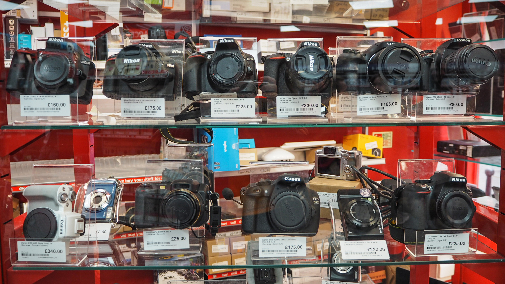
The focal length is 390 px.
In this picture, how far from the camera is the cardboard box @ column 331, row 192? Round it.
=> Approx. 75 cm.
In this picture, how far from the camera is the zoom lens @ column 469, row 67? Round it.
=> Approx. 58 cm.
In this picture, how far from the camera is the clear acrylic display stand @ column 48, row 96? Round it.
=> Approx. 60 cm.
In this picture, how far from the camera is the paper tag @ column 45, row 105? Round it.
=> Approx. 60 cm.
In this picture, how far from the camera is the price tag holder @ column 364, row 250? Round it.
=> Approx. 62 cm.
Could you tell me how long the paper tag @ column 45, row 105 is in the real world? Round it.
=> Approx. 8 cm.
